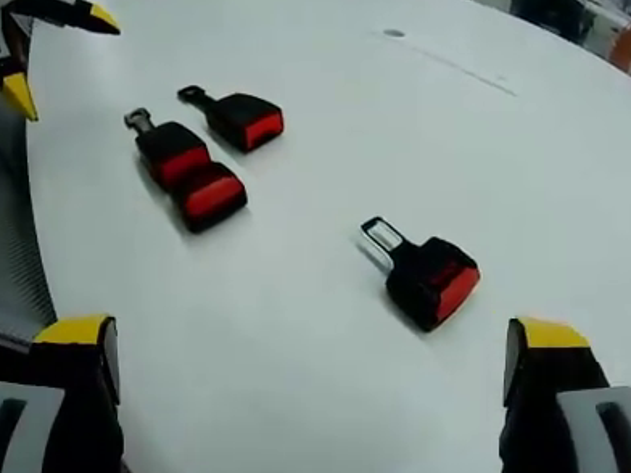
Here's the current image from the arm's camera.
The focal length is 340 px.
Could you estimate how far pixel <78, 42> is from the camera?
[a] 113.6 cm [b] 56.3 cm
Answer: [b]
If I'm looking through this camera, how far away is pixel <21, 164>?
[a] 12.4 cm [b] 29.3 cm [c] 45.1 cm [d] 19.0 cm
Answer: [b]
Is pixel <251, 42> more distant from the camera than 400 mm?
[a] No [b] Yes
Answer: [b]
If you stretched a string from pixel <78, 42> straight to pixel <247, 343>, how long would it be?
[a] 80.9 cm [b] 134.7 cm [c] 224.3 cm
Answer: [a]
